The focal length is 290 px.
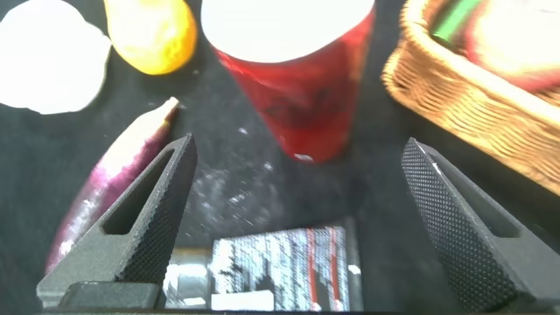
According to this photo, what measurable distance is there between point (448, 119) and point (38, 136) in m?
0.361

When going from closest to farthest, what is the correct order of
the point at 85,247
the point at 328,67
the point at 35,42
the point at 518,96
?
the point at 85,247 < the point at 328,67 < the point at 518,96 < the point at 35,42

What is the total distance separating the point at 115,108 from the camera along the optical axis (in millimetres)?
267

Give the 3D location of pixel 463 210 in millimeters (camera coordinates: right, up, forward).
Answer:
(56, -15, 85)

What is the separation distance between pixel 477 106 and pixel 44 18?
0.361 m

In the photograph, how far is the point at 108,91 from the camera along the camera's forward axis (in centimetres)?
27.3

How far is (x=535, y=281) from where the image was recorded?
2.62 inches

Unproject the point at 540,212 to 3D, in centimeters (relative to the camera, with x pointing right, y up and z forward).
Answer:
(17.6, -3.5, 18.9)

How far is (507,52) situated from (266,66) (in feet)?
0.545

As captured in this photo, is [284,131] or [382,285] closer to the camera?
[284,131]

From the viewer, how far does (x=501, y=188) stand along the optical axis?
0.197 m

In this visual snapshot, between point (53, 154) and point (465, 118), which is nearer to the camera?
point (465, 118)

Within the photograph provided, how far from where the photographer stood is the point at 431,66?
0.167 metres

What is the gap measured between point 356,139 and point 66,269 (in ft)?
0.642

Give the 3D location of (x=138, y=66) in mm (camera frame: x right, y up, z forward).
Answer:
(-118, 79, 240)

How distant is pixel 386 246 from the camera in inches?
7.90

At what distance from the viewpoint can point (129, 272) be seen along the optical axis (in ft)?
0.232

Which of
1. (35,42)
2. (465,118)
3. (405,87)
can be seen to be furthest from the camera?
(35,42)

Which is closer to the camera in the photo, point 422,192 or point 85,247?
point 85,247

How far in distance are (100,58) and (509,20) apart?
0.323m

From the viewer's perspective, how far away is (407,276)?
0.194m

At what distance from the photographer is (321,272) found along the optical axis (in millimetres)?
191
